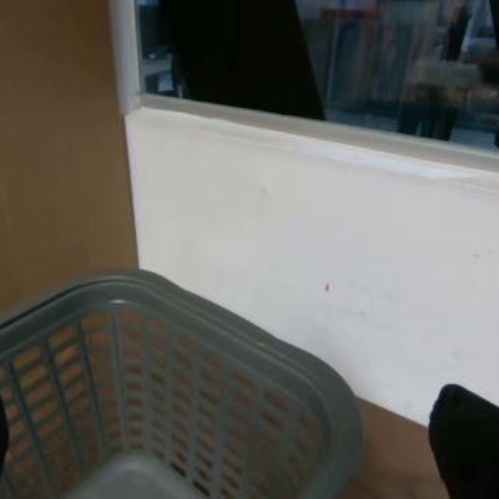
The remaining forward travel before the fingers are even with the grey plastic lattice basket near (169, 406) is 28 centimeters.
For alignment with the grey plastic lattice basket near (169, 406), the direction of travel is left.
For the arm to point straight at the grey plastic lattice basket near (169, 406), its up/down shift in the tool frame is 28 centimeters down.
